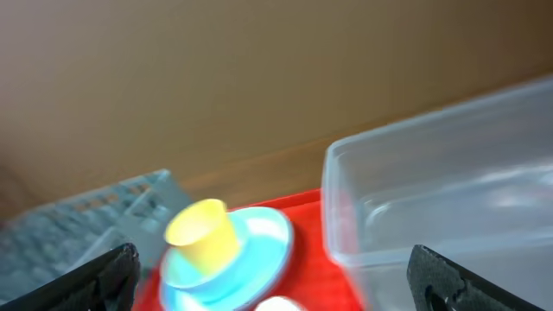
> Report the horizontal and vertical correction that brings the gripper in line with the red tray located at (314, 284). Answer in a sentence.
Move 4.1 cm right and 17.5 cm down to align with the red tray.
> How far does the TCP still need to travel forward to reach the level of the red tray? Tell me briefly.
About 13.9 cm along the axis.
